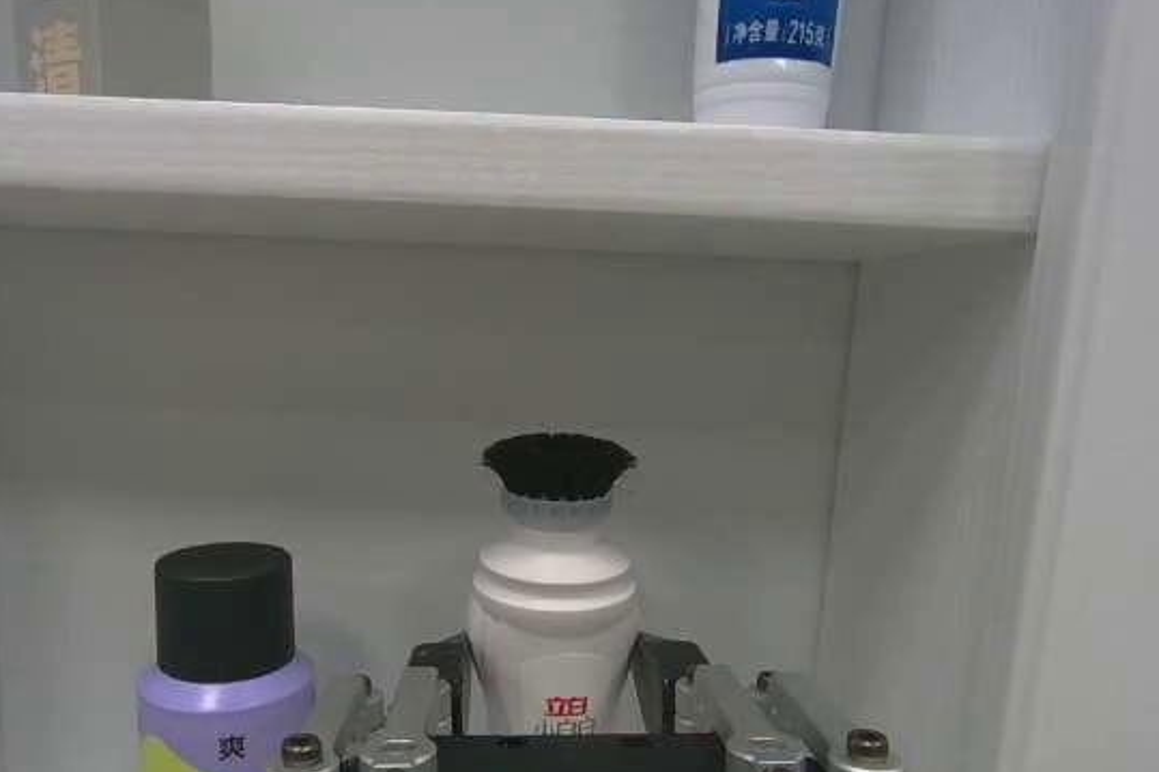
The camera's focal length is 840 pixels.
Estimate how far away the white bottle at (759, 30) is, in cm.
19.9
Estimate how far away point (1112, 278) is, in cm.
13.0
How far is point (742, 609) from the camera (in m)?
0.26
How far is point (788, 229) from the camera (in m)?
0.17
